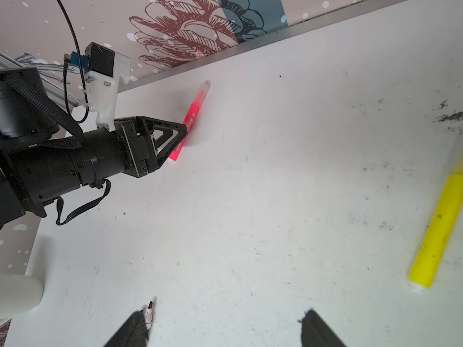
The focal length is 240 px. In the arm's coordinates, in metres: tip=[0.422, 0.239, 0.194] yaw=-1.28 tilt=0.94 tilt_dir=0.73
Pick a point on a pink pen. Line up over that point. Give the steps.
Pink pen: pixel (195, 106)
Spot straight below the gripper: (311, 299)
Gap right in the image ≈ -0.147 m
Gap up in the image ≈ 0.267 m
Image right, in the arm's axes = (cos(yaw), sin(yaw)) = (cos(-1.28), sin(-1.28)) = (0.287, -0.958)
Image up, in the arm's axes = (-sin(yaw), cos(yaw)) = (0.958, 0.287)
Move = gap right × image right + gap up × image up = -0.147 × (0.287, -0.958) + 0.267 × (0.958, 0.287) = (0.214, 0.217) m
New position = tip + move = (0.422, 0.239) + (0.214, 0.217) = (0.636, 0.456) m
Length of the move = √(0.214² + 0.217²) = 0.305 m
Lined up before the move (within 0.02 m)? 0.305 ≥ 0.02, so no
